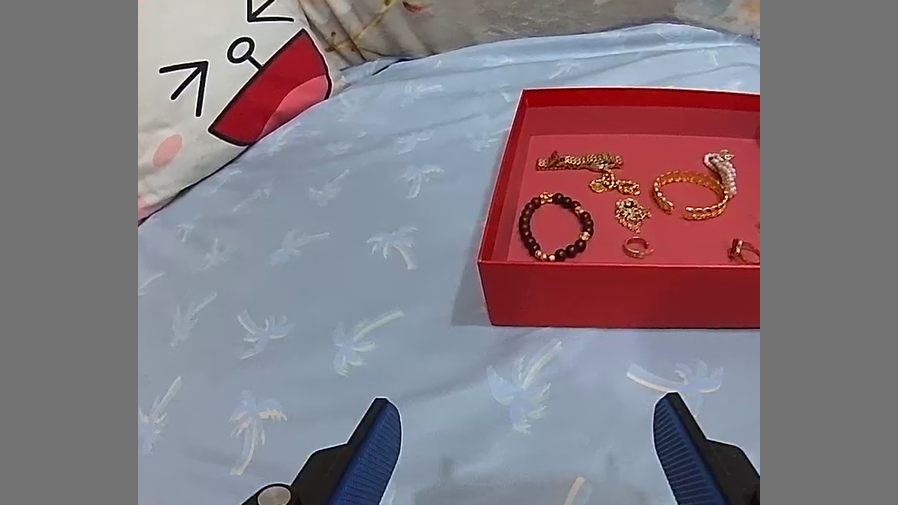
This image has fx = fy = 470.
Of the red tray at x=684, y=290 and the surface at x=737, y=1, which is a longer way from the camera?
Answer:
The surface at x=737, y=1 sits farther back.
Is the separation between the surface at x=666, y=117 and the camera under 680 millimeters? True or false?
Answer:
True
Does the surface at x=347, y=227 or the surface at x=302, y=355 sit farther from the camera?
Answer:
The surface at x=347, y=227 is deeper.
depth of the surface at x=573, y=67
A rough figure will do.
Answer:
Maybe 510 millimeters.
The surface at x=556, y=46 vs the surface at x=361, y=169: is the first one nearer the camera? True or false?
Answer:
False
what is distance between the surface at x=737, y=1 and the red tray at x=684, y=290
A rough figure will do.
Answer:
Approximately 478 millimeters.
